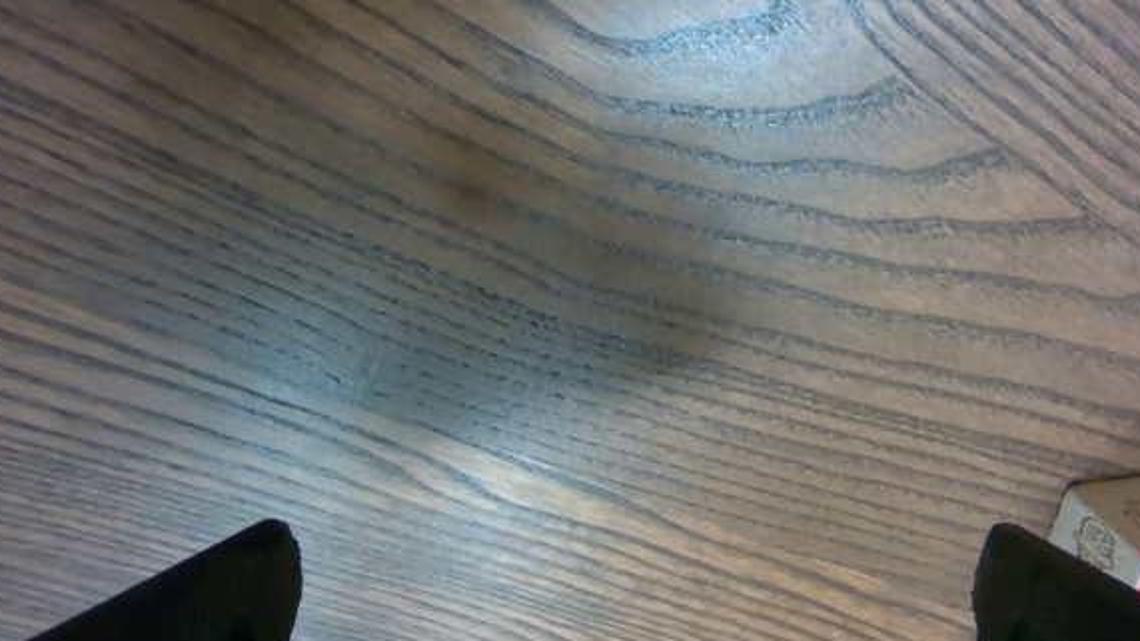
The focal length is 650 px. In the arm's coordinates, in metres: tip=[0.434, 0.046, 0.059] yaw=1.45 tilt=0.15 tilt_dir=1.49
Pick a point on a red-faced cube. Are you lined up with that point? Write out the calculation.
Red-faced cube: pixel (1129, 526)
Spot straight below the gripper: (582, 349)
Offset right in the picture ≈ 0.153 m
Offset up in the picture ≈ -0.057 m
Picture right, in the arm's axes = (cos(yaw), sin(yaw)) = (cos(1.45), sin(1.45)) = (0.121, 0.993)
Picture up, in the arm's axes = (-sin(yaw), cos(yaw)) = (-0.993, 0.121)
Move = offset right × picture right + offset up × picture up = 0.153 × (0.121, 0.993) + (-0.057) × (-0.993, 0.121) = (0.075, 0.145) m
New position = tip + move = (0.434, 0.046) + (0.075, 0.145) = (0.509, 0.191) m
Distance to move = √(0.075² + 0.145²) = 0.163 m
Lined up (within 0.02 m)? 0.163 ≥ 0.02, so no
